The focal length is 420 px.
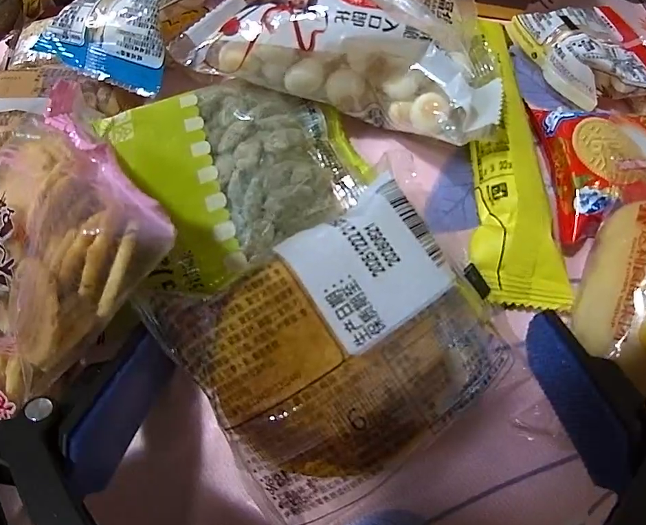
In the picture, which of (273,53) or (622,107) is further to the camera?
(622,107)

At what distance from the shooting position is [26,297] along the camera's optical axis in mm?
88

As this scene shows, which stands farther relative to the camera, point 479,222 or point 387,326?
point 479,222

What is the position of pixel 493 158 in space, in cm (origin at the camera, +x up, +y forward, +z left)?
(3.2, 12.5, -5.5)

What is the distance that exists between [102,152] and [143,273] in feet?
0.106

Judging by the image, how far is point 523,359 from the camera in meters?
0.115

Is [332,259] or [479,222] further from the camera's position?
[479,222]

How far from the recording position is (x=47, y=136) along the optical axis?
0.097 meters

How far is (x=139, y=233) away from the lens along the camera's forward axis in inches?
3.35

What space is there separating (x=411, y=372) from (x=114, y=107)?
0.141 meters

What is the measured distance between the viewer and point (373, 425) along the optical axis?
0.295 feet

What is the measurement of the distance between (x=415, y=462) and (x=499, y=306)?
0.175 feet

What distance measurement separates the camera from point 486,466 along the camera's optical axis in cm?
10.3

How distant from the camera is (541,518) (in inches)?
3.70

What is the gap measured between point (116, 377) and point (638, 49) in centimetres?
24.4

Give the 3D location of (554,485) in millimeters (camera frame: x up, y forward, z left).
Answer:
(-69, 98, -65)

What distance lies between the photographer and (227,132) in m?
0.128
